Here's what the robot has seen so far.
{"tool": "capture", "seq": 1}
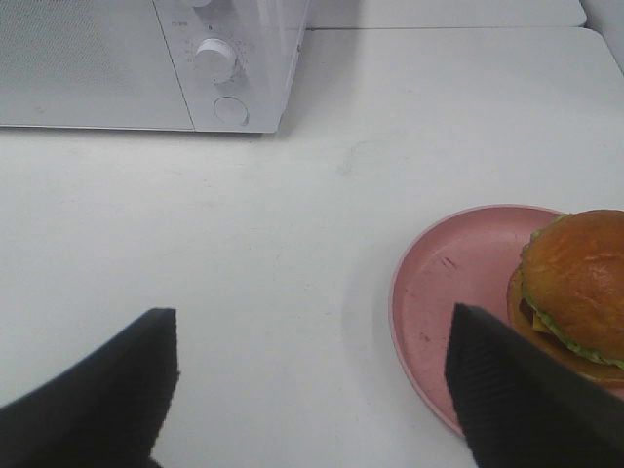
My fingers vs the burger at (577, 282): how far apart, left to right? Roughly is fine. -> 16 cm to the right
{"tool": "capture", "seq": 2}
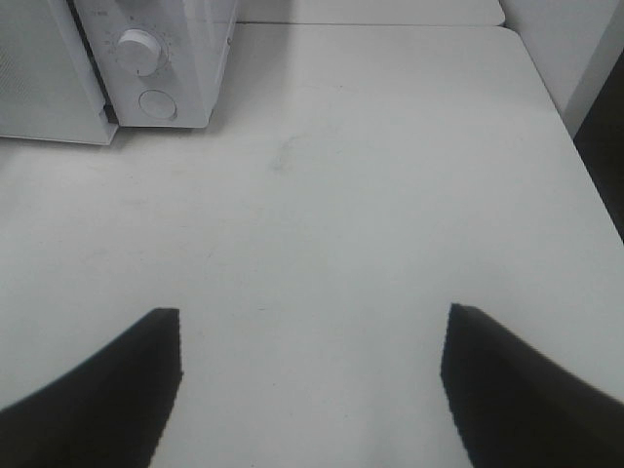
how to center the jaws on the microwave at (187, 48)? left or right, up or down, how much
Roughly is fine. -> 11 cm to the left and 6 cm up
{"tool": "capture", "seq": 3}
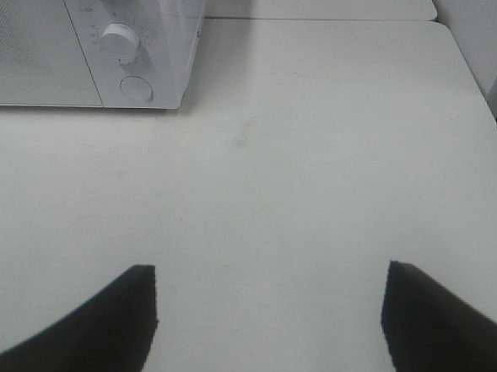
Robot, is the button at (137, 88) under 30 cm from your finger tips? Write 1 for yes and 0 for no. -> 0
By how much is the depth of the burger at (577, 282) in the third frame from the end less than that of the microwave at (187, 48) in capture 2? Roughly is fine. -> 15 cm
